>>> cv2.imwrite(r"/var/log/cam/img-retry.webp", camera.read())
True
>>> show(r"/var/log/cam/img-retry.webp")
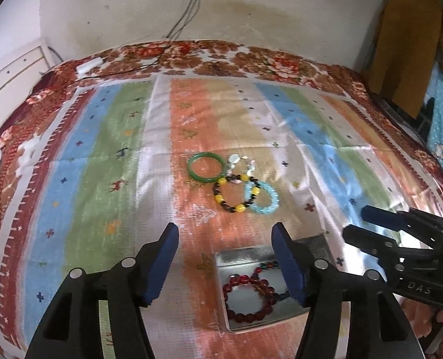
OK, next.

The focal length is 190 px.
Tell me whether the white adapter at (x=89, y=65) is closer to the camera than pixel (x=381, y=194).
no

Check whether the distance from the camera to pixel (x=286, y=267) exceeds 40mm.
yes

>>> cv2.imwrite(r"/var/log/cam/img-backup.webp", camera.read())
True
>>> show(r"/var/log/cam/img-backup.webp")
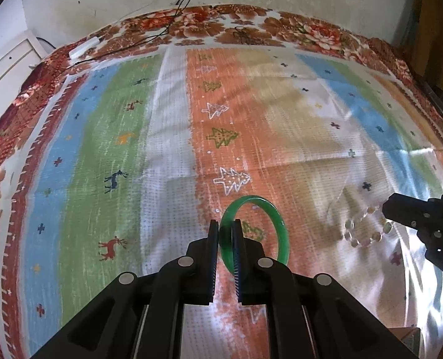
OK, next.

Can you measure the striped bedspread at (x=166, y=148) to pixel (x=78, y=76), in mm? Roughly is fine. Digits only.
470

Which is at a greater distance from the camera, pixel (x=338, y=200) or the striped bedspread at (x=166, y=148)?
striped bedspread at (x=166, y=148)

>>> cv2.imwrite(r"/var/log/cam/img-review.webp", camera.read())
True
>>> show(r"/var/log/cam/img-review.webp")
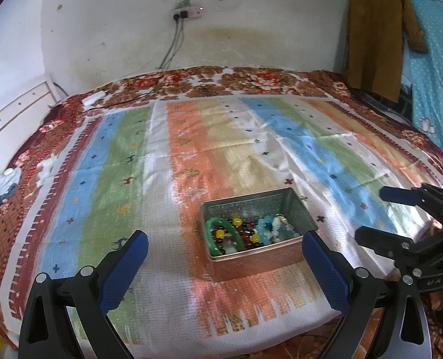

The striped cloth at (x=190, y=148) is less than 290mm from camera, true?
no

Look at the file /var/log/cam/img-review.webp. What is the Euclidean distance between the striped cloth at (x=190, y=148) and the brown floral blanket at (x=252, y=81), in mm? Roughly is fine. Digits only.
707

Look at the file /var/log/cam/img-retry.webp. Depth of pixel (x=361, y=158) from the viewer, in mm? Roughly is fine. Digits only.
453

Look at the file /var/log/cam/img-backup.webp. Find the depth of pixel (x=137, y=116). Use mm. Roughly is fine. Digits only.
275

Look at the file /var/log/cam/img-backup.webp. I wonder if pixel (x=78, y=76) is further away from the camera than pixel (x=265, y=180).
yes

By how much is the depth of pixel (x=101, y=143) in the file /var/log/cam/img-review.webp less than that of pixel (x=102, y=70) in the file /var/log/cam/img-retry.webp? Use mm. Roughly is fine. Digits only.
124

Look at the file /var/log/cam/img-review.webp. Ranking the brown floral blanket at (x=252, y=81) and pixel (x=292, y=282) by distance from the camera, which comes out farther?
brown floral blanket at (x=252, y=81)

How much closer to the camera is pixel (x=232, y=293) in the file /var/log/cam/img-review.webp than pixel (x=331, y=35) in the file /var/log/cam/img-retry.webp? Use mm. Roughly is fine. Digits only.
572

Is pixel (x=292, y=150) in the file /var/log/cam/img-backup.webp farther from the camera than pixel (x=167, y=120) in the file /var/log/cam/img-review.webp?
no

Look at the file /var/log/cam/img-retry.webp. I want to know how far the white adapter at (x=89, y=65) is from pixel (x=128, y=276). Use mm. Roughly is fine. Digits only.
1022

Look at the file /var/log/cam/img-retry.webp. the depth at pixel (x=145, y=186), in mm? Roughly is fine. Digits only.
304

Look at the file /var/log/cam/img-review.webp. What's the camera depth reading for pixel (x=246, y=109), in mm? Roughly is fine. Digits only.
695

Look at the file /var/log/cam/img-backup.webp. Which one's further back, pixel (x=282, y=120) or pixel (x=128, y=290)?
pixel (x=282, y=120)

